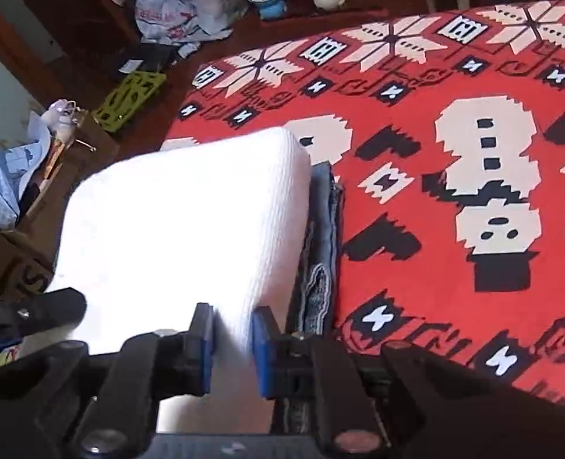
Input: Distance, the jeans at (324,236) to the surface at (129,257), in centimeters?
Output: Approx. 10.6 centimeters.
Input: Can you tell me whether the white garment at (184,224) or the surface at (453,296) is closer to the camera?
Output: The white garment at (184,224).
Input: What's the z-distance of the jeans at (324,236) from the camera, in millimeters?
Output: Approx. 237 millimeters.
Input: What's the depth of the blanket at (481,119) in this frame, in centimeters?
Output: Approx. 26.2 centimeters.
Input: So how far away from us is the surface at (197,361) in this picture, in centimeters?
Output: Approx. 9.1 centimeters.
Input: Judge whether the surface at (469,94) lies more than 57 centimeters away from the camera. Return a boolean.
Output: False
